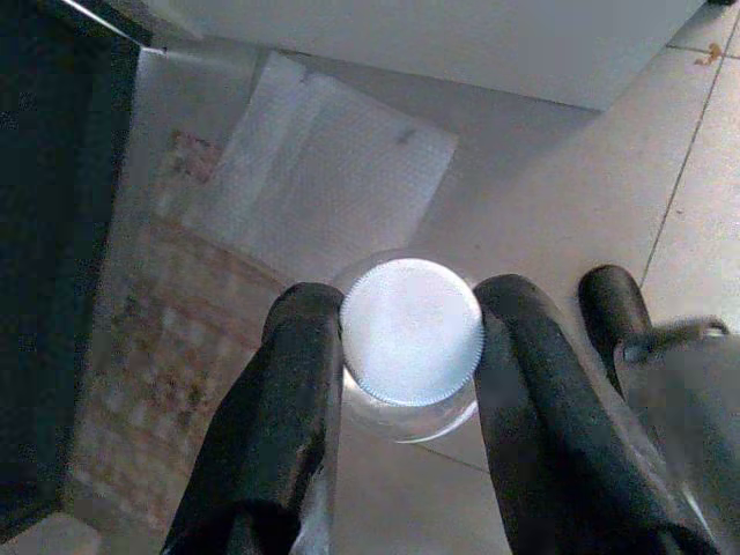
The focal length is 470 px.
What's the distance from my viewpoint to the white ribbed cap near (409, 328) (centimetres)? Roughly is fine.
The camera is 9 cm from the white ribbed cap near (409, 328).

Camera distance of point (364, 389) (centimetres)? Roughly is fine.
Approximately 9 cm.

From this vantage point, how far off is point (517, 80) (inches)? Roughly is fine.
22 in from the camera.

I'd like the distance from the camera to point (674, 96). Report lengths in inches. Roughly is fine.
Close to 21 in.

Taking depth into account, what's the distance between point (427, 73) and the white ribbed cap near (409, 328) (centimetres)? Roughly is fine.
Around 58 cm.

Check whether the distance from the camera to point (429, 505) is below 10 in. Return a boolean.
False

